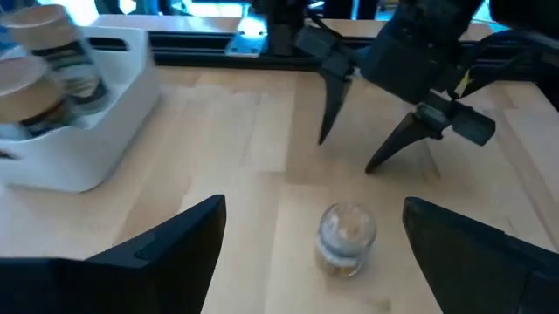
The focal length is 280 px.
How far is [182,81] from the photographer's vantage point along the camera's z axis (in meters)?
0.39

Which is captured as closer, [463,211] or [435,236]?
[435,236]

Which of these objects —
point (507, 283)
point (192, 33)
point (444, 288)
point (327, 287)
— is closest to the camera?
point (507, 283)

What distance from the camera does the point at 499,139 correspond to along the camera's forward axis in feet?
1.01

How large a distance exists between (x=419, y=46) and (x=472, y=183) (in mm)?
162

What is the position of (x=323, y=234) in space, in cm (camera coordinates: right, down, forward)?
(3.0, 5.3, 20.2)

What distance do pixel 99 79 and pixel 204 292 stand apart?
0.34m

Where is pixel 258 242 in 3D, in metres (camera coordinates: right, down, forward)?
(-0.020, 0.070, 0.241)

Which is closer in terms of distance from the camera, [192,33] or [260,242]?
[260,242]

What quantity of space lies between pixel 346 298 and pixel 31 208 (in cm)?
30.2

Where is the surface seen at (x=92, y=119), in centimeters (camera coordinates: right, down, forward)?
(-22.7, -4.8, 33.6)

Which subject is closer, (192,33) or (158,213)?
(158,213)

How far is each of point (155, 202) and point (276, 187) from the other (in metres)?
0.12

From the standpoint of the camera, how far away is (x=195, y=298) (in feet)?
0.27

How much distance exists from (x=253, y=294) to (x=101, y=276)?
18.8cm

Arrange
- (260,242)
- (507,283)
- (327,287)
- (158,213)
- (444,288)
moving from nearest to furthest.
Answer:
1. (507,283)
2. (444,288)
3. (327,287)
4. (260,242)
5. (158,213)

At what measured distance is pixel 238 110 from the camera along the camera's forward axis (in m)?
0.35

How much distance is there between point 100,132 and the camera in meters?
0.27

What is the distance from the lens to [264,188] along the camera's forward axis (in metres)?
0.28

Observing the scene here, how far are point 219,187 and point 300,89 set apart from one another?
0.575ft

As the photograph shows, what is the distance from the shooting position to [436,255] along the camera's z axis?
0.09 metres

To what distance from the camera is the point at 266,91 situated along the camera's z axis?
37.5cm

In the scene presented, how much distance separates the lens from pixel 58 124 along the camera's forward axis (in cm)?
23.6
